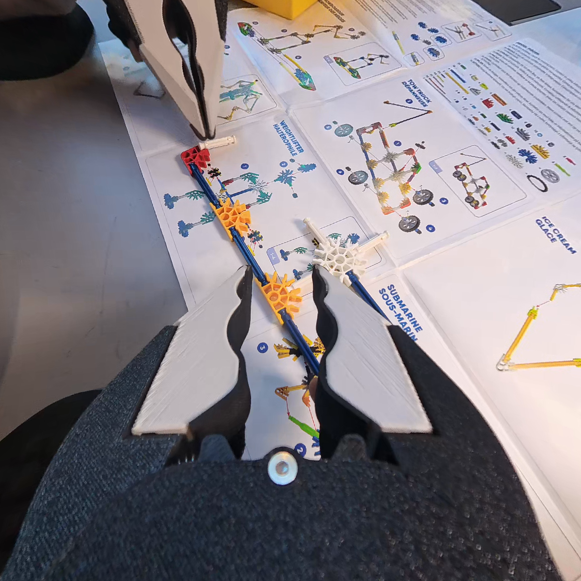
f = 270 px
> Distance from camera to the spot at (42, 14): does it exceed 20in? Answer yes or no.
no
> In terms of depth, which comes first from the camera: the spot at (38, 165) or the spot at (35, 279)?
the spot at (35, 279)
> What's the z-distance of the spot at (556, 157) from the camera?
~9.5in
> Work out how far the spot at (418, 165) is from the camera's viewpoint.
~9.2in
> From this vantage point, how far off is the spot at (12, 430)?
~5.8in
